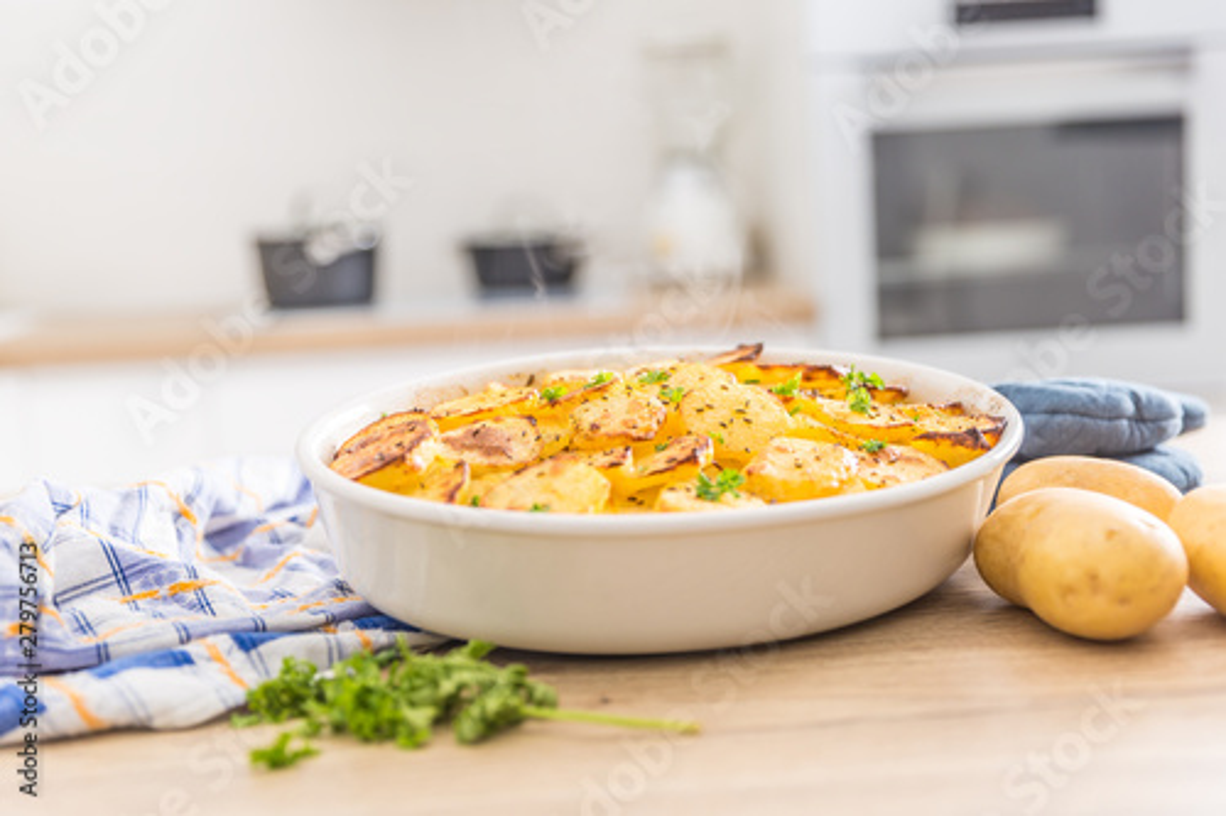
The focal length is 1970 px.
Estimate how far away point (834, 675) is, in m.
0.926
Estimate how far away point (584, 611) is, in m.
0.917
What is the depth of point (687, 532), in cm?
88.8
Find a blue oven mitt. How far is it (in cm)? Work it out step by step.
Position in the image: (1109, 425)
Edge pixels: (996, 388), (1202, 425)
Apparent size = √((1202 − 996)² + (425 − 388)²) = 209 px
True size ≈ 12.2 cm
Depth = focal length × true size ÷ apparent size = 1970 × 12.2 ÷ 209 = 115.0 cm
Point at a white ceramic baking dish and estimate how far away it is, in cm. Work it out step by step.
Position in the image: (651, 550)
Edge pixels: (332, 545), (974, 530)
Apparent size = √((974 − 332)² + (545 − 530)²) = 642 px
True size ≈ 30.1 cm
Depth = focal length × true size ÷ apparent size = 1970 × 30.1 ÷ 642 = 92.4 cm
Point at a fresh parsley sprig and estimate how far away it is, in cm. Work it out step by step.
Position in the image: (410, 699)
Edge pixels: (234, 719), (695, 724)
Apparent size = √((695 − 234)² + (724 − 719)²) = 461 px
True size ≈ 20.9 cm
Depth = focal length × true size ÷ apparent size = 1970 × 20.9 ÷ 461 = 89.3 cm
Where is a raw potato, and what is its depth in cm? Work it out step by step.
Position in the image: (1082, 562)
Edge pixels: (979, 535), (1183, 586)
Apparent size = √((1183 − 979)² + (586 − 535)²) = 210 px
True size ≈ 9.9 cm
Depth = focal length × true size ÷ apparent size = 1970 × 9.9 ÷ 210 = 92.9 cm
